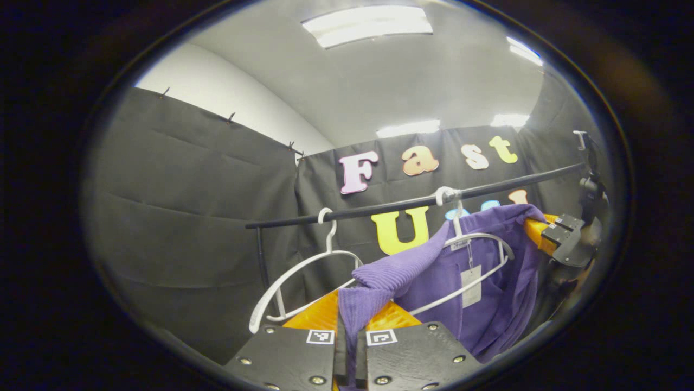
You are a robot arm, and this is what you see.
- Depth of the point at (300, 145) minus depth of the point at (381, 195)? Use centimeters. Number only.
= 87.1
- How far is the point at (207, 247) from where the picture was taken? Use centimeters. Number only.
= 59.8
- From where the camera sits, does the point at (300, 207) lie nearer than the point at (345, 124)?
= Yes.
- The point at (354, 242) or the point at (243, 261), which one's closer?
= point at (243, 261)
